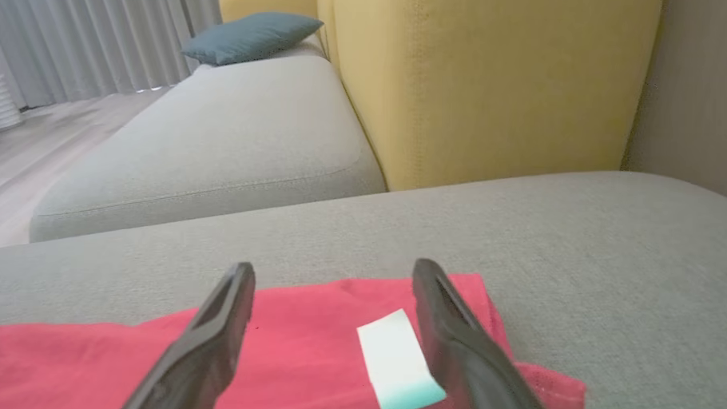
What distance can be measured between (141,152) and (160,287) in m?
0.45

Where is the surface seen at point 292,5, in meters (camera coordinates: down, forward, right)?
(-1.232, 2.534, -0.445)

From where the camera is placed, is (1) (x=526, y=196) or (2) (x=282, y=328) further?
(1) (x=526, y=196)

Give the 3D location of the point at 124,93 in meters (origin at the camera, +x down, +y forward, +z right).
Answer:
(-0.980, 3.373, -2.106)

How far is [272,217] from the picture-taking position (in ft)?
1.24

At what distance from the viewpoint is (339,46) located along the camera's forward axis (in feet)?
4.20

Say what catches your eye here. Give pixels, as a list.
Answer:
- label (399,362)

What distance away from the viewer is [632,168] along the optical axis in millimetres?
564

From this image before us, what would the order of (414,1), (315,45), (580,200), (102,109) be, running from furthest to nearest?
(102,109), (315,45), (414,1), (580,200)

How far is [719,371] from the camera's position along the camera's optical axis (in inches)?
7.79

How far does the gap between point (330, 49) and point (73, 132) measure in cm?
184.8

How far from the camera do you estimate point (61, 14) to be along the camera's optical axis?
308.7cm

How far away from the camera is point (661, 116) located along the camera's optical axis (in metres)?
0.52

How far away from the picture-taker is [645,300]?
0.800ft

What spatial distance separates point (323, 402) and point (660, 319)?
20.0 cm

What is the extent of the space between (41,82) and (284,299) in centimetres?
426.9

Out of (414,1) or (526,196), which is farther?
(414,1)

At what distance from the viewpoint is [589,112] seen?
512 mm
